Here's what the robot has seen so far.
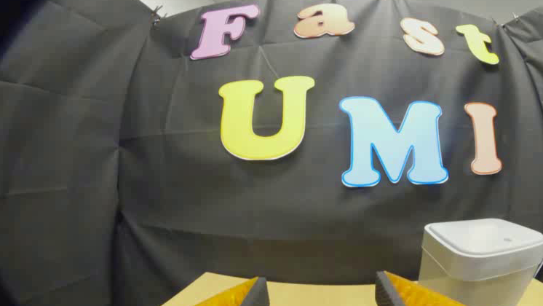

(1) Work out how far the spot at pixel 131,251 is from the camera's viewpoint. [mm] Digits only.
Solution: 835
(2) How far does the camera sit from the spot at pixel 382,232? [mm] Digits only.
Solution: 642
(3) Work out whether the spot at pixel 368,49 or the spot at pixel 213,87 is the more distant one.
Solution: spot at pixel 213,87
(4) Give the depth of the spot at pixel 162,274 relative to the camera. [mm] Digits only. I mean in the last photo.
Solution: 799
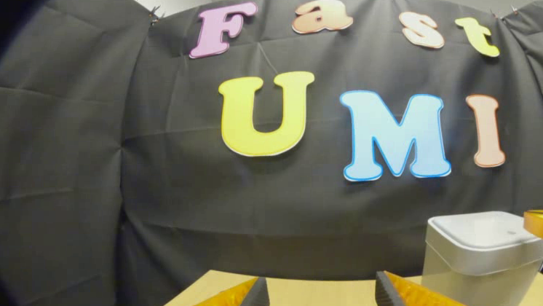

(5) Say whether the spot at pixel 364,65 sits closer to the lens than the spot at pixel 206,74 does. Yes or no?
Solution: yes
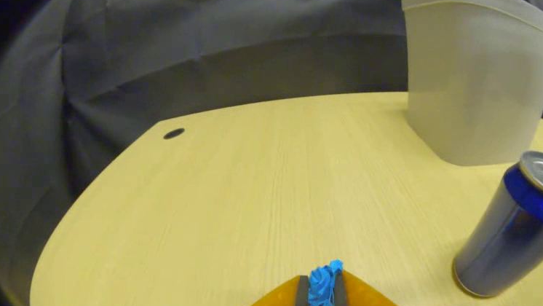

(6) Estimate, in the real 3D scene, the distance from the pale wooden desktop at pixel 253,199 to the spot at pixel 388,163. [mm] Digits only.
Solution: 186
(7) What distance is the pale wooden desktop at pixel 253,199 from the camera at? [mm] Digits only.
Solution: 271
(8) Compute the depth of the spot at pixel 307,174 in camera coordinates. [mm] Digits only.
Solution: 297
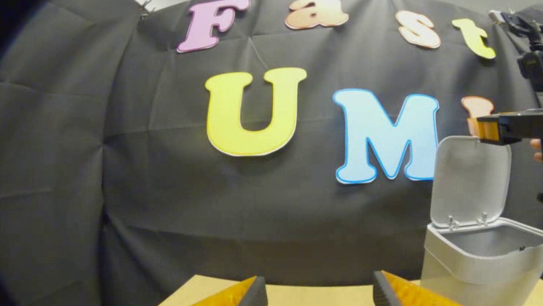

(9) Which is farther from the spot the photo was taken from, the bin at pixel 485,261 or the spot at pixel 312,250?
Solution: spot at pixel 312,250
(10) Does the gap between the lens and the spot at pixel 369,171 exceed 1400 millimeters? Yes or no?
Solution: no
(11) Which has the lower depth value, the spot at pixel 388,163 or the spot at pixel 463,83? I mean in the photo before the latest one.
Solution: spot at pixel 463,83
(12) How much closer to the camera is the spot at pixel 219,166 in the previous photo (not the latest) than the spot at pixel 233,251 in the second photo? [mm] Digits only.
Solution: 396
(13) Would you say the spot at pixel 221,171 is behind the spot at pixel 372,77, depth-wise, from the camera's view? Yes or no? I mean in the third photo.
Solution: no
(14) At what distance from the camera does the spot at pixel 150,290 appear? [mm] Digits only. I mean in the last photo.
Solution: 725
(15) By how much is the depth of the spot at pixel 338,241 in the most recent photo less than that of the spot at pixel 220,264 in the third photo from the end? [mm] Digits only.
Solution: 125
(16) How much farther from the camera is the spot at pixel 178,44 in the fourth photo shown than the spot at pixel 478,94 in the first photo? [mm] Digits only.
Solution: 229
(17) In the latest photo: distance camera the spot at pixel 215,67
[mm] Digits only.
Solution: 795
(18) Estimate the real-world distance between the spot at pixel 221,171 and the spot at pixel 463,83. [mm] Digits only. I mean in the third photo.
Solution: 355
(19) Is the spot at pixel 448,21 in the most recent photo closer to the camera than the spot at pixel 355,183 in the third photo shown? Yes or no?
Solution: no
